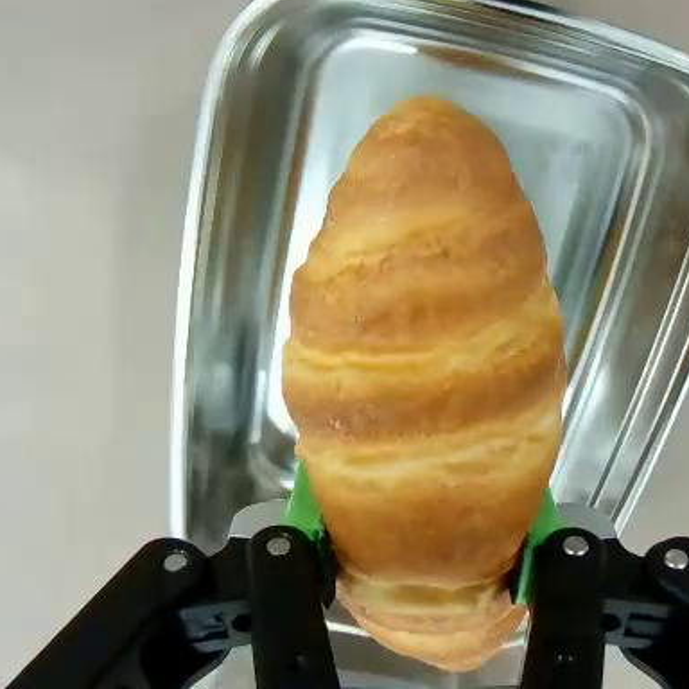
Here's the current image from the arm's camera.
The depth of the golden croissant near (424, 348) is 4 in.
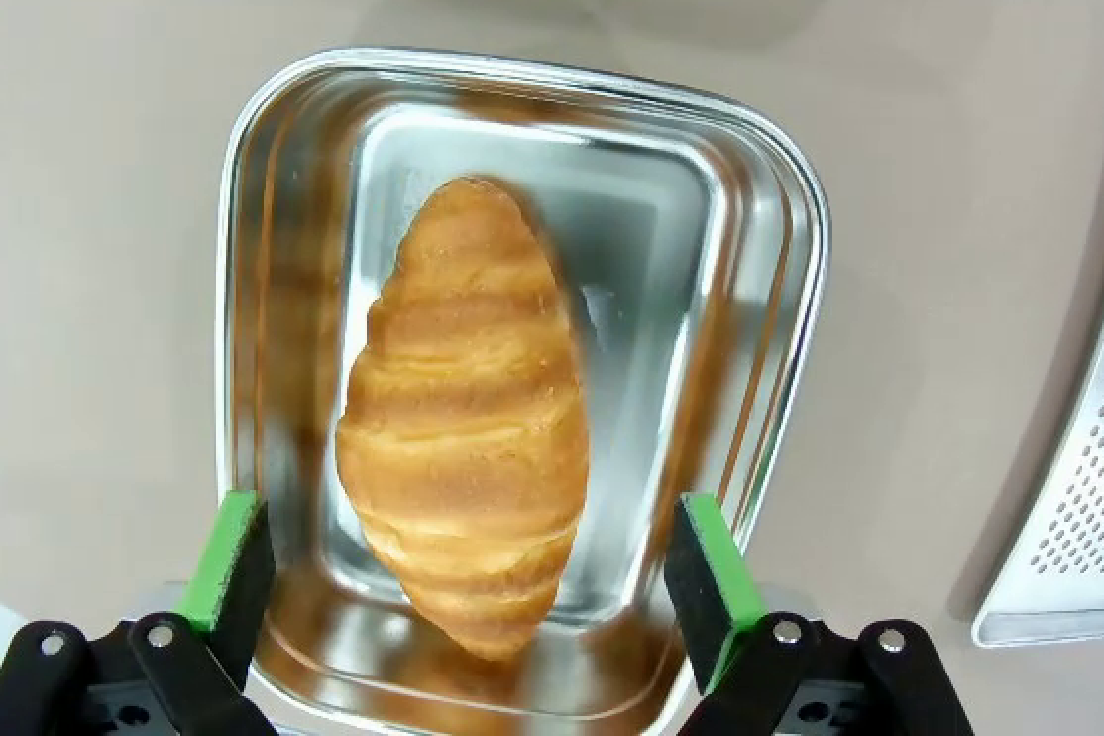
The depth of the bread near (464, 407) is 7 in.
